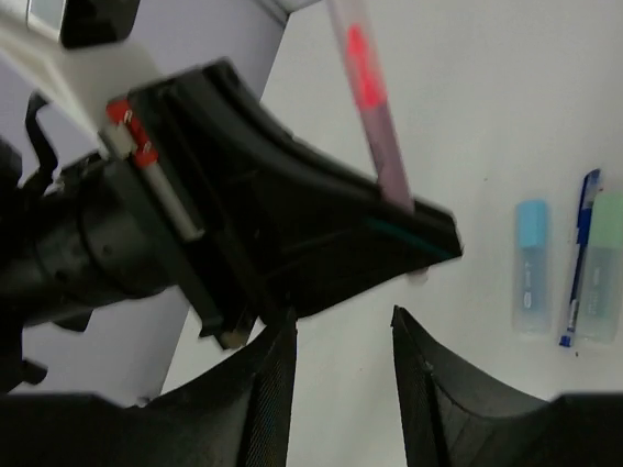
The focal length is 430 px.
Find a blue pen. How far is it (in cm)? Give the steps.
Location: (591, 181)
Edges: (563, 345), (593, 170)
Size in the image = √((593 − 563)² + (345 − 170)²) = 178 px
True size ≈ 14.7 cm
Depth = focal length × true size / size in the image = 430 × 14.7 / 178 = 35.5 cm
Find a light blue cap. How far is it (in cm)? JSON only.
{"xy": [531, 211], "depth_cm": 36.9}
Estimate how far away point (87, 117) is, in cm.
12.8
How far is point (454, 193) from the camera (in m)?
0.437
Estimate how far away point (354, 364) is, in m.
0.446
